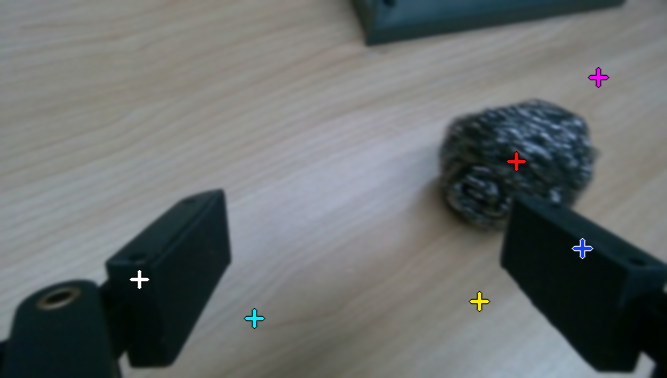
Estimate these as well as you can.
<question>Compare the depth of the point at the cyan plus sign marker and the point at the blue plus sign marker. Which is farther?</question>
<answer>The point at the cyan plus sign marker</answer>
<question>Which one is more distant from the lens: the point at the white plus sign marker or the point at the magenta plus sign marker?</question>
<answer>The point at the magenta plus sign marker</answer>
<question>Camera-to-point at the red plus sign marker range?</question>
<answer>12.9 cm</answer>
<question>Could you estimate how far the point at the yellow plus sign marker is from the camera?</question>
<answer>14.8 cm</answer>
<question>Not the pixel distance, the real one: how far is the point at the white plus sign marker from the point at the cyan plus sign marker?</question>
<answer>8.4 cm</answer>
